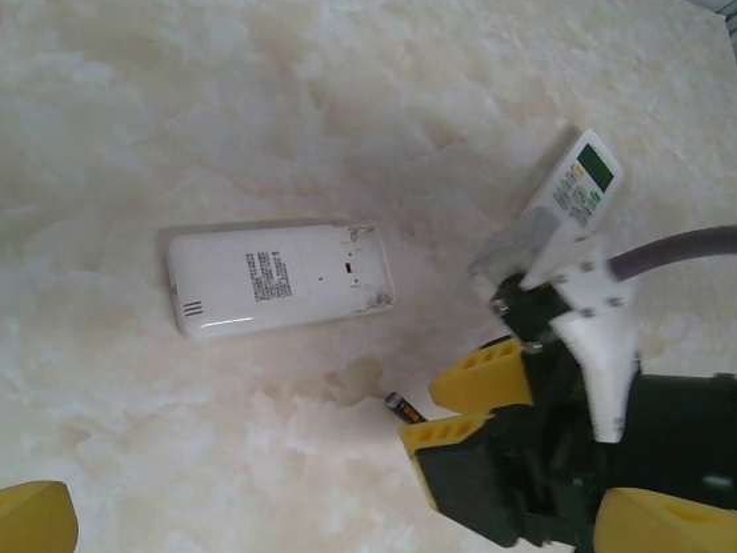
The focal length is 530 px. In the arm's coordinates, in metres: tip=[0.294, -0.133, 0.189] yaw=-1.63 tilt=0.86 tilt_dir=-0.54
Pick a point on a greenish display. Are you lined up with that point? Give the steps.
Greenish display: at (589, 161)
Spot straight below the gripper: (154, 486)
Error right in the image ~ 0.317 m
Error up in the image ~ 0.253 m
Image right, in the arm's axes = (cos(yaw), sin(yaw)) = (cos(-1.63), sin(-1.63)) = (-0.059, -0.998)
Image up, in the arm's axes = (-sin(yaw), cos(yaw)) = (0.998, -0.059)
Move = error right * image right + error up * image up = 0.317 * (-0.059, -0.998) + 0.253 * (0.998, -0.059) = (0.234, -0.331) m
New position = tip + move = (0.294, -0.133) + (0.234, -0.331) = (0.528, -0.464) m
Distance to move = sqrt(0.234**2 + (-0.331)**2) = 0.405 m
Lined up (within 0.02 m)? 0.405 >= 0.02, so no
